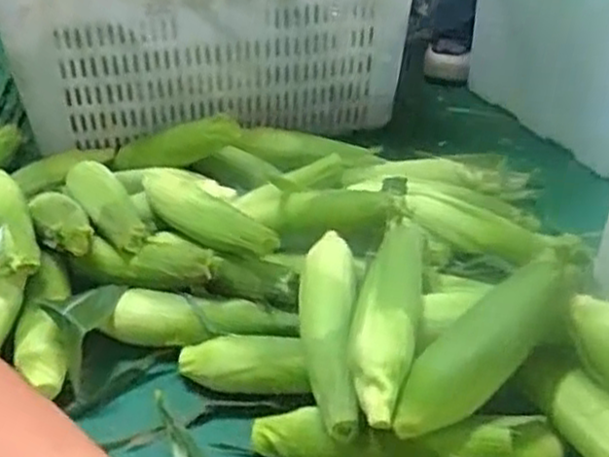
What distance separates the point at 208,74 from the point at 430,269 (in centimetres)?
43.7

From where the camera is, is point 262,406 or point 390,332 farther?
point 262,406

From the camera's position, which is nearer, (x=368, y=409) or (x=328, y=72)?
(x=368, y=409)

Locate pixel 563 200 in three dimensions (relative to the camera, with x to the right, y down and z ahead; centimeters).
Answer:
(34.6, -3.8, 102.3)

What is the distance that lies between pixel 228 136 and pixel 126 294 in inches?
9.83

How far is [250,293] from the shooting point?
0.79 meters

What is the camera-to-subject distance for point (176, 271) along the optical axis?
30.82 inches

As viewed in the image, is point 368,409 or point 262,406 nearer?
point 368,409

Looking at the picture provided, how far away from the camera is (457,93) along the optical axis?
51.03 inches

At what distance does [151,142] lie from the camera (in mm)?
1010

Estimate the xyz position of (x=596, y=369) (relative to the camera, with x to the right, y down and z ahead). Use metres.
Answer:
(0.244, 0.118, 0.648)

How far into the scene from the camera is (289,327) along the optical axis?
75.9 centimetres

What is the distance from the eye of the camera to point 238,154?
1005mm

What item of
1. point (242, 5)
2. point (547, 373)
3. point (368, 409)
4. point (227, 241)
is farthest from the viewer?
point (242, 5)

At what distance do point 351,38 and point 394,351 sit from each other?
1.885 feet

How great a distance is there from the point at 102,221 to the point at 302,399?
303 millimetres

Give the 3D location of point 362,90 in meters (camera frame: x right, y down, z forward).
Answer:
(0.085, -0.204, 1.111)

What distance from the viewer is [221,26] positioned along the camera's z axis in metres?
1.03

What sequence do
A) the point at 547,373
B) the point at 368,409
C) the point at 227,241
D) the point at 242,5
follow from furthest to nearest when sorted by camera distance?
1. the point at 242,5
2. the point at 227,241
3. the point at 547,373
4. the point at 368,409

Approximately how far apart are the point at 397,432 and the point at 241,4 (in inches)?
24.80

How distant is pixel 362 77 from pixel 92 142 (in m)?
0.40

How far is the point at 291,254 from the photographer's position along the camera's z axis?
79.8 centimetres

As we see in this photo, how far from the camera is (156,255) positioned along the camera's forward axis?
79.8 cm
